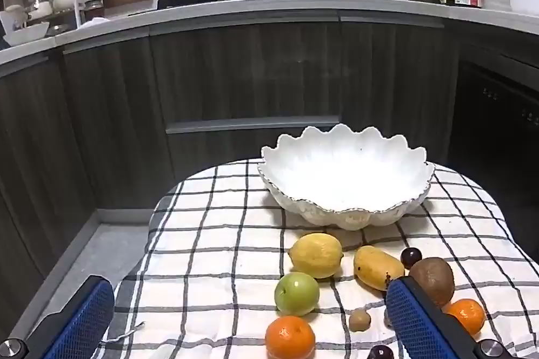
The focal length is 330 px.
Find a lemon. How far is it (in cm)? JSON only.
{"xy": [315, 255], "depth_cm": 36.6}
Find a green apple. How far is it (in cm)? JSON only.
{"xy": [297, 293], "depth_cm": 32.1}
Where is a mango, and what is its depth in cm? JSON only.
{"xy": [378, 267], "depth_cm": 34.8}
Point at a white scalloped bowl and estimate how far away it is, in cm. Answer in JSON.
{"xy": [345, 176], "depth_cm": 59.0}
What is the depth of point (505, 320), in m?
0.273
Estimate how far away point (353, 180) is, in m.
0.576
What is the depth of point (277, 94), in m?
1.022
